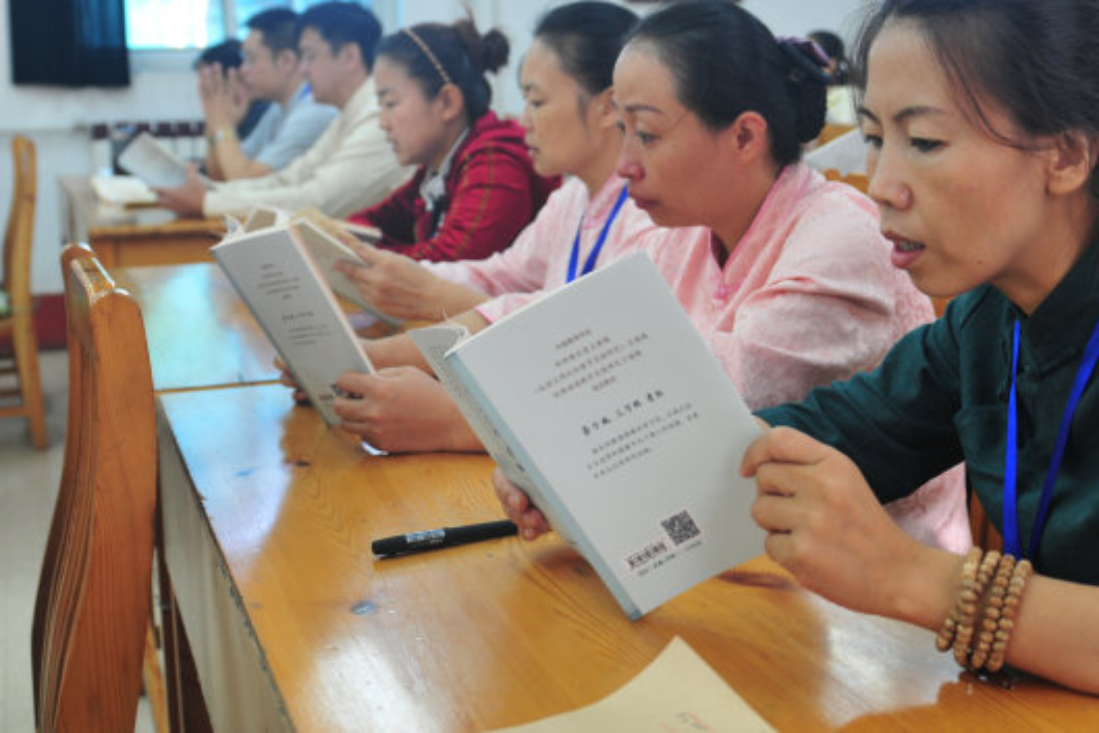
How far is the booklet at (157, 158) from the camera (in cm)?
358.0
